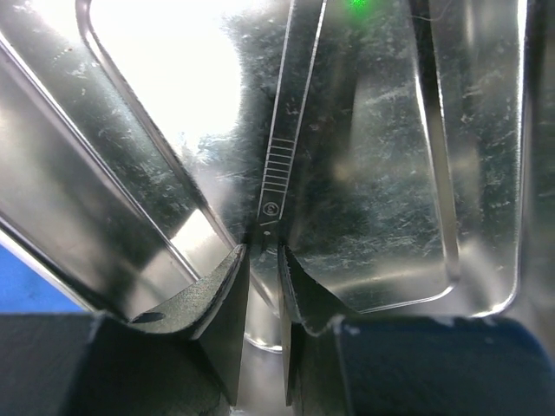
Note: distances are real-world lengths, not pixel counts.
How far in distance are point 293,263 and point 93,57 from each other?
91mm

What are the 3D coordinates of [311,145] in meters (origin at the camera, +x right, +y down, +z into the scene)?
(0.012, -0.023, 0.118)

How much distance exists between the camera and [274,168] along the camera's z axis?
0.125 meters

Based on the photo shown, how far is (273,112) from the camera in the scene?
112mm

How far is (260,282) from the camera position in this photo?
0.166 meters

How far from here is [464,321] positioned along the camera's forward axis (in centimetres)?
3.3

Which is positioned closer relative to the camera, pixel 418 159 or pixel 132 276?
pixel 418 159

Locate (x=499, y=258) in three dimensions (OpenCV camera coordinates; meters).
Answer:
(0.099, 0.021, 0.148)

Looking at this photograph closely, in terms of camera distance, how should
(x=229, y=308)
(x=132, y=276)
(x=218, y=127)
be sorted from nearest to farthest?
1. (x=229, y=308)
2. (x=218, y=127)
3. (x=132, y=276)

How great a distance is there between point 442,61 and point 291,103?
0.046 metres

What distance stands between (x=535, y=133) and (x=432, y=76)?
0.042 m

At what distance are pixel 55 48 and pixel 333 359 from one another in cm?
12.0

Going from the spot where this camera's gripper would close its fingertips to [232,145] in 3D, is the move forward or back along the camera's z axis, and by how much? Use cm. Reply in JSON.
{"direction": "back", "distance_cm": 2.9}

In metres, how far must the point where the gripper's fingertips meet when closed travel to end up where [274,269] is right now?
0.015

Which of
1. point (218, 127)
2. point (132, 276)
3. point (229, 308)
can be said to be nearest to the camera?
point (229, 308)

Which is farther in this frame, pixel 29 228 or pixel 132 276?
pixel 132 276

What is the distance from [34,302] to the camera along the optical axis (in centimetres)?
17.9

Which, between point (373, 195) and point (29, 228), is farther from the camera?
point (373, 195)

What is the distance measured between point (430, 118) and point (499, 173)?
0.037 metres

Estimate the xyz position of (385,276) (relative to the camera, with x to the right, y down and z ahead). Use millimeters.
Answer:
(51, 30, 158)

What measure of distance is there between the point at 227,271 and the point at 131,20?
0.260 ft

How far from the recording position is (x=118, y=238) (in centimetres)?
13.5

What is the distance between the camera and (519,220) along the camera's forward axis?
5.28 inches

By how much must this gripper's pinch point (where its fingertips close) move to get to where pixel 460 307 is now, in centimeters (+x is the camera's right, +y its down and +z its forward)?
(9.8, 3.1, 2.1)

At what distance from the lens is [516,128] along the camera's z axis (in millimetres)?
111

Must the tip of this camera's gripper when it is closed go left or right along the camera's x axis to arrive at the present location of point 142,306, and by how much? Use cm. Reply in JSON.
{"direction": "left", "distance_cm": 5.1}

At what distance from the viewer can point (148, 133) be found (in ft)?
0.393
